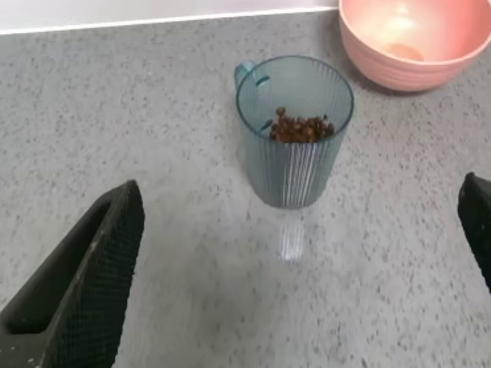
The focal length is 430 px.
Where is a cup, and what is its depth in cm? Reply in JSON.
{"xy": [295, 152], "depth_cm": 29.5}
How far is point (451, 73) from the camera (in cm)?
38.6
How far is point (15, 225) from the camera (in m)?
0.38
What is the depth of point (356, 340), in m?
0.33
